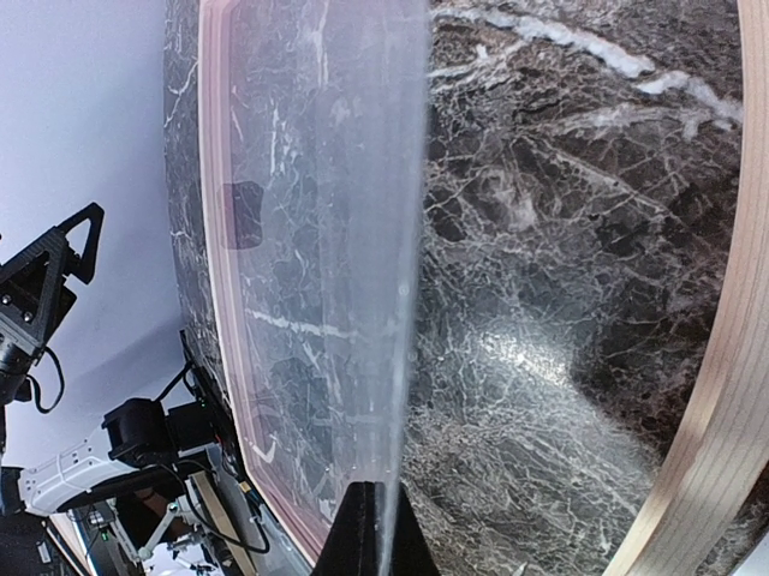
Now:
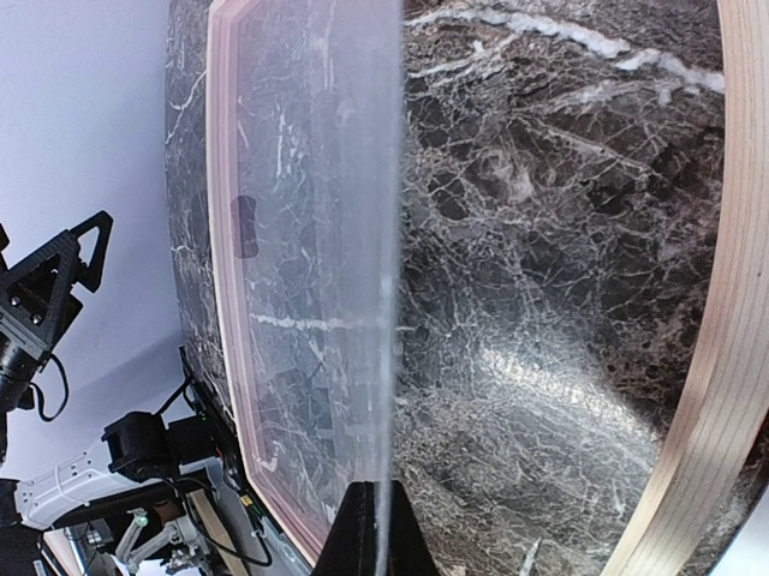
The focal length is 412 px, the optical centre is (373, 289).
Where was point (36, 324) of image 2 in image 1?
[28, 322]
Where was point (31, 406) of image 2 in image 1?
[28, 398]
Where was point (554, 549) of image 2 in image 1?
[539, 573]
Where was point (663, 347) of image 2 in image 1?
[663, 400]
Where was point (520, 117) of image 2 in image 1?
[526, 136]
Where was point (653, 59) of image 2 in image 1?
[680, 83]
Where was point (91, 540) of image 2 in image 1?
[94, 521]
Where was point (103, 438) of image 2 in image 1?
[104, 425]
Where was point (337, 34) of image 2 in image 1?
[330, 27]
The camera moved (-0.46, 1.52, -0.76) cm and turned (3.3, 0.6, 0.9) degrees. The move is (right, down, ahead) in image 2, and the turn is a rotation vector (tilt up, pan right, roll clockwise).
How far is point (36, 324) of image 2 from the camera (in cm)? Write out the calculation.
Match in image 1: (28, 322)
Lens distortion: too large to triangulate
Depth by eye ≈ 21.9 cm
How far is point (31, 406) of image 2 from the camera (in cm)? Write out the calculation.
Match in image 1: (28, 398)
Lens distortion: too large to triangulate
Depth by eye ≈ 30.3 cm
